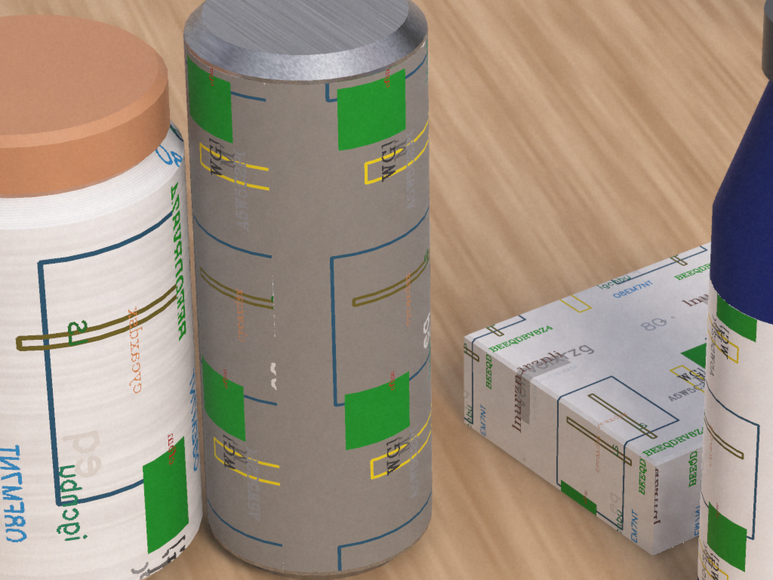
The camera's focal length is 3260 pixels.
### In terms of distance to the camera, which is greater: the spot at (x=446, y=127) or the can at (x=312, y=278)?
The spot at (x=446, y=127).

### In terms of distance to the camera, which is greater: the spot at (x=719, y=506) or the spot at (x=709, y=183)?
The spot at (x=709, y=183).

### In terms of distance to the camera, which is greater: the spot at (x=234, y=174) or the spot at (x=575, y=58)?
The spot at (x=575, y=58).

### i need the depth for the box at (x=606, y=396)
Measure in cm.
77.1 centimeters.

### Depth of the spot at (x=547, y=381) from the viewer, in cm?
77.7 centimeters.

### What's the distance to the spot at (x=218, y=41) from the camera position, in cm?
69.4 centimeters.

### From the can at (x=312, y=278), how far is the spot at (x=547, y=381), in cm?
9.1 centimeters.

